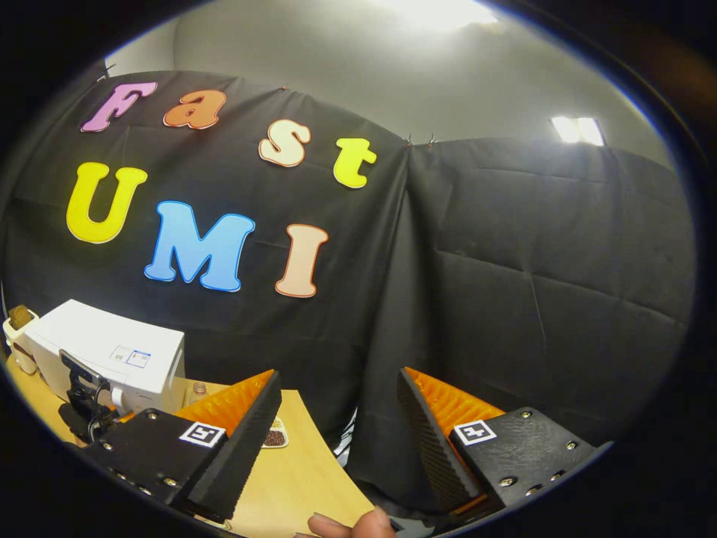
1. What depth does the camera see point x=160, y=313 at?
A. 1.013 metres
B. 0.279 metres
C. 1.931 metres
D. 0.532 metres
D
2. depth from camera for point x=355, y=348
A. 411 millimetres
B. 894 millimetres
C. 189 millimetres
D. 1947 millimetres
B
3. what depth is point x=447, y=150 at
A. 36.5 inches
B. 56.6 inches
A
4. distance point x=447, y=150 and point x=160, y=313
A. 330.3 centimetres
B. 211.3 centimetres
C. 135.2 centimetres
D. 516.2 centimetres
C
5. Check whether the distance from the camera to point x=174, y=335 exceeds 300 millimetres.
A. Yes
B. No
A
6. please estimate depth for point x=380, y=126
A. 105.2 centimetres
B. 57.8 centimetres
A
